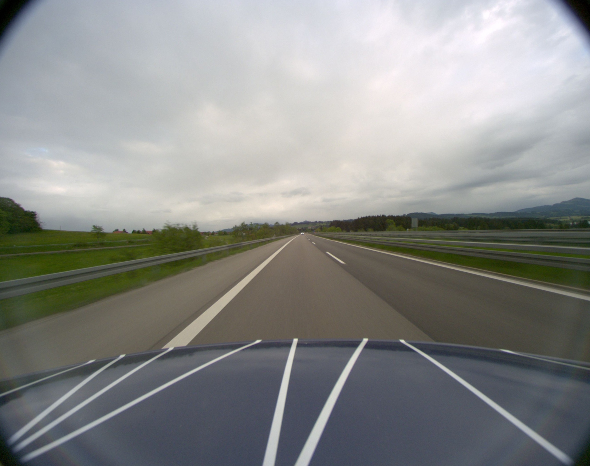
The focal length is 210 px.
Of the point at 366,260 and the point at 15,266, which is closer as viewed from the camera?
the point at 366,260

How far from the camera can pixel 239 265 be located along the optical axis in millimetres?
11151

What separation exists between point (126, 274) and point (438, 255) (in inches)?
510

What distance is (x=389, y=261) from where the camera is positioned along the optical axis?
11.1 meters

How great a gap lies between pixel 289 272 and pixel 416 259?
7.30 meters

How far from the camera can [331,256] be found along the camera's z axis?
14108 millimetres

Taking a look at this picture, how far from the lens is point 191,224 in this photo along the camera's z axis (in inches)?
952

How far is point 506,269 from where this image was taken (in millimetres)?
6934

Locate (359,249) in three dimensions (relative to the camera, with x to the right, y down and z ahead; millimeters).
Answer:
(5482, 1270, 17922)

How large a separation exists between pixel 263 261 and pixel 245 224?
49417 millimetres

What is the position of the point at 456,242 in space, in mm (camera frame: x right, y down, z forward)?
(8850, 402, 11445)

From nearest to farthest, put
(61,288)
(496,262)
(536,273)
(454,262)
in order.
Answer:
1. (61,288)
2. (536,273)
3. (496,262)
4. (454,262)

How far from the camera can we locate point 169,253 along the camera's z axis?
67.2ft

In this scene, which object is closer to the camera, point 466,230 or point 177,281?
point 177,281

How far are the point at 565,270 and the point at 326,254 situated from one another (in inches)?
434

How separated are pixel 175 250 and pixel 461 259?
25533mm

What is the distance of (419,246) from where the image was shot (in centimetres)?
1182

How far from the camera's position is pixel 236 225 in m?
61.3

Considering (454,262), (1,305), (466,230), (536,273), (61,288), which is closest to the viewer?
(1,305)

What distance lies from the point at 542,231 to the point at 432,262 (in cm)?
2237

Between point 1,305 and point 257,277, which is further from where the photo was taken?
point 257,277

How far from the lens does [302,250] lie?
19.1m

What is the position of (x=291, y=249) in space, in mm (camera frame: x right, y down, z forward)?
(-480, 1410, 19960)
